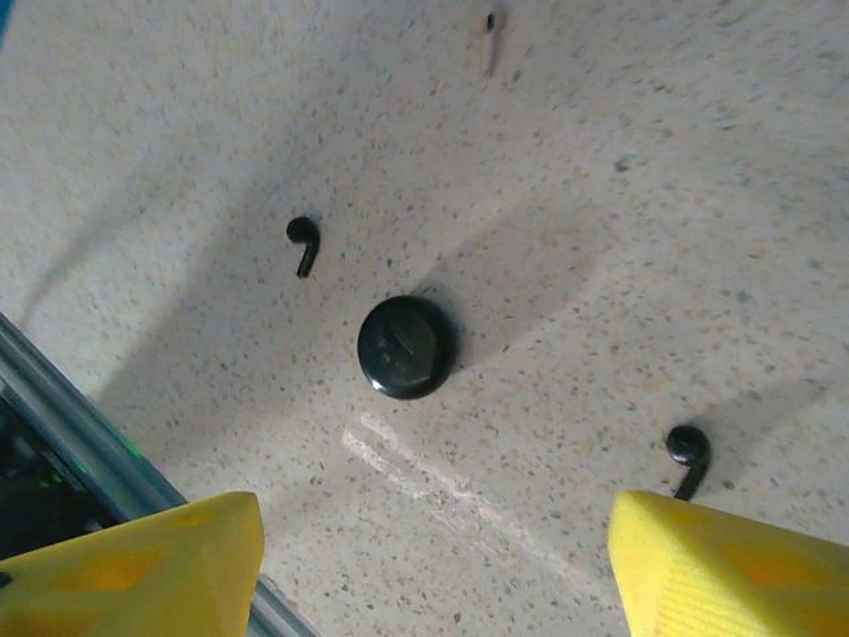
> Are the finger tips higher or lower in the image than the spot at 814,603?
Higher
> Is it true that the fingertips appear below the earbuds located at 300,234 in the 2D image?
Yes
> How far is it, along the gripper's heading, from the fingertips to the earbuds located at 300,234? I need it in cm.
19.9 cm
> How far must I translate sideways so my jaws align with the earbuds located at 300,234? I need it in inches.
Left by 2.7 in
